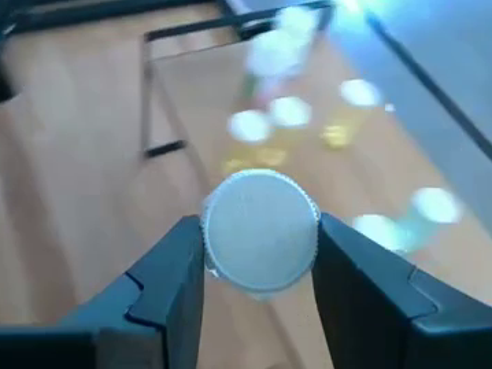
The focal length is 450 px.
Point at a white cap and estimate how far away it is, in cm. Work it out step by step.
Pixel: (259, 218)
Endpoints: (260, 170), (260, 294)
Size in pixels = 294 - 170 = 124 px
Physical size ≈ 2.7 cm
Distance from the camera = focal length × physical size / size in pixels = 450 × 2.7 / 124 = 9.8 cm
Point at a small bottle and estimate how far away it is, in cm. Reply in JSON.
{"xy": [361, 93], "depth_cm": 34.4}
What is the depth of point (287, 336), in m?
0.44
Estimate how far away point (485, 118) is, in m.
1.99
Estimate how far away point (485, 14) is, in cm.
250.5
